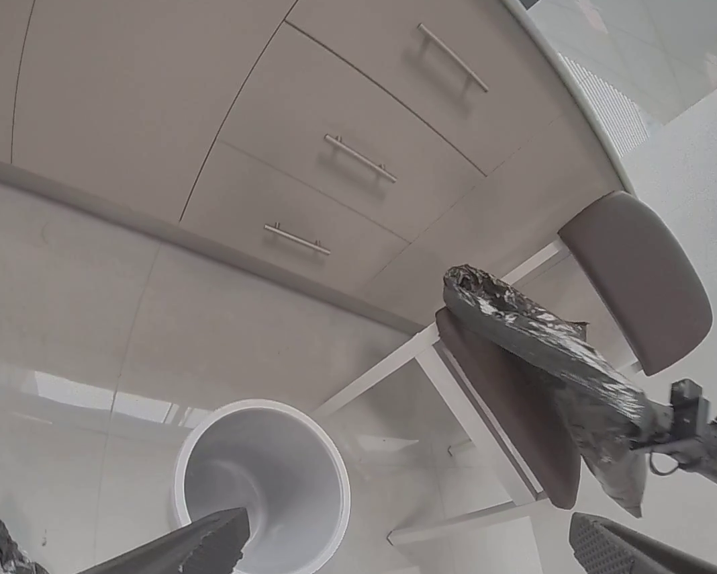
sensor-to-spot at pixel (246, 428) distance (inches):
18.2
measured depth of the spot at pixel (399, 566) (inches):
24.6
distance to the spot at pixel (407, 490) minus distance to the spot at pixel (659, 228) (inches):
8.6
estimated depth of the spot at pixel (495, 97) (inches):
21.0
the spot at pixel (560, 568) distance from viewpoint (inches):
31.2
depth at the spot at pixel (387, 78) (inches):
20.3
